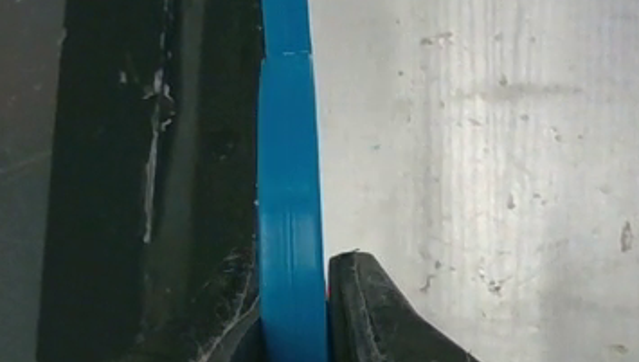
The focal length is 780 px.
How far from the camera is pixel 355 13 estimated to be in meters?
0.36

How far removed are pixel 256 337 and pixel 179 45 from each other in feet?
1.04

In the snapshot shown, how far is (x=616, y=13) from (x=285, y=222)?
0.800ft

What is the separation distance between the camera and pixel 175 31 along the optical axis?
1.317ft

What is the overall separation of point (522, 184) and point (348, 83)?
0.09 metres

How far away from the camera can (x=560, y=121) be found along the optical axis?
1.028 ft

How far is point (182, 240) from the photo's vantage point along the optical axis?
0.39m

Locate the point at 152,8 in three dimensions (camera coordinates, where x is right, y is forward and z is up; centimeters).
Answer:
(-8.8, 40.9, 9.1)

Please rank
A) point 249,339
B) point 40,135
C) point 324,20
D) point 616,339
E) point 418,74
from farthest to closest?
point 40,135 → point 324,20 → point 418,74 → point 616,339 → point 249,339

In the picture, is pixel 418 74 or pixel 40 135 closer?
pixel 418 74

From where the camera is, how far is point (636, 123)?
30.1 cm

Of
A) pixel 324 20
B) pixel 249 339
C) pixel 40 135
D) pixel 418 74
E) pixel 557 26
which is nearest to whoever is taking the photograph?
pixel 249 339

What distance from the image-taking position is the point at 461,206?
0.33 metres

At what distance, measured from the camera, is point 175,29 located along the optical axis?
0.40 m

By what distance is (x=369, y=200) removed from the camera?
0.35 m

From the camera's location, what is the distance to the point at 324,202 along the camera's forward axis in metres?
0.36

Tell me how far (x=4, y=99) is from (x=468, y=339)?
29.9cm

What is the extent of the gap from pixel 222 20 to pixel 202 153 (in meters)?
0.07

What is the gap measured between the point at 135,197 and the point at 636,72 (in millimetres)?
244

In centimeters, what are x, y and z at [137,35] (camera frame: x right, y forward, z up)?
(-9.6, 41.1, 7.7)

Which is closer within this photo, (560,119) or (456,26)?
(560,119)

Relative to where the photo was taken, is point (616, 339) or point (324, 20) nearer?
point (616, 339)

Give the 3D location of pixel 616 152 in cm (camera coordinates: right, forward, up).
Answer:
(11.5, 30.3, 1.1)
